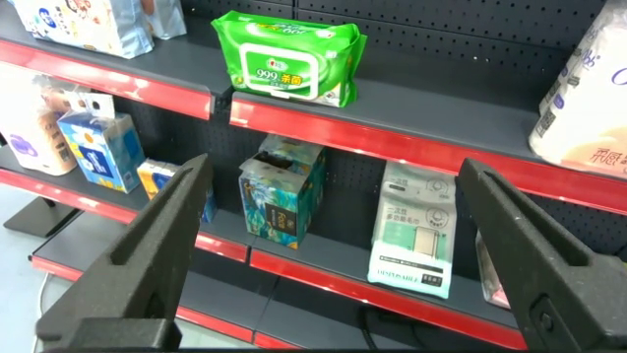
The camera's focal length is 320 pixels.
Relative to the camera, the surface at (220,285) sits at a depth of 1004 millimeters.
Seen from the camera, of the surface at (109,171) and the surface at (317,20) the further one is the surface at (109,171).
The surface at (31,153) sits 827 millimeters from the camera.
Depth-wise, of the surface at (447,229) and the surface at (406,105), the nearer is the surface at (406,105).
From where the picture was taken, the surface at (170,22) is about 606 millimeters away.
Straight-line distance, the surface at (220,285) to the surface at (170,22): 740 millimeters.
